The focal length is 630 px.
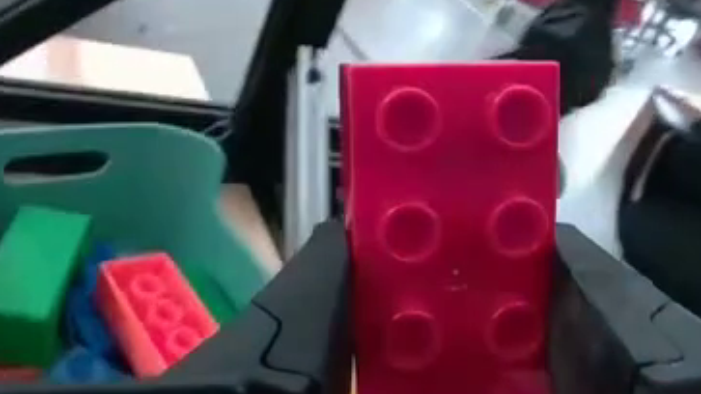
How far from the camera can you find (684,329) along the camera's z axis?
6.9 centimetres

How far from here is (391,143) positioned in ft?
0.299

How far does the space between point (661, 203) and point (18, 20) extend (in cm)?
149.0

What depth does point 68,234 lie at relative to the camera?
0.276 m

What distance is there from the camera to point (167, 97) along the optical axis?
462 mm

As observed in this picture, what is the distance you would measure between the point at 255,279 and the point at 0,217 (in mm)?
117

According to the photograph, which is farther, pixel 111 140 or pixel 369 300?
pixel 111 140

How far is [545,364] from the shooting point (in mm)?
92

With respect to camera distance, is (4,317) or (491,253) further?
(4,317)

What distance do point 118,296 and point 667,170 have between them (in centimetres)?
151.0

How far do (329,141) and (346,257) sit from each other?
0.311 m

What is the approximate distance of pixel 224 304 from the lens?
30.8 centimetres

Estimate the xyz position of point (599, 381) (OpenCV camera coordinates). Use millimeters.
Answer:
(29, 21, 73)

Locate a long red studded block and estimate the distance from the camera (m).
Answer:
(452, 252), 0.094 m

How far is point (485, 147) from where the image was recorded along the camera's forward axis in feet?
0.302

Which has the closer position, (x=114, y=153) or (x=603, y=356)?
(x=603, y=356)

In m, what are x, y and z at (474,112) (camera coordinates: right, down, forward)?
(0.018, -0.012, 0.091)

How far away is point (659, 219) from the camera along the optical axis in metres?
1.422
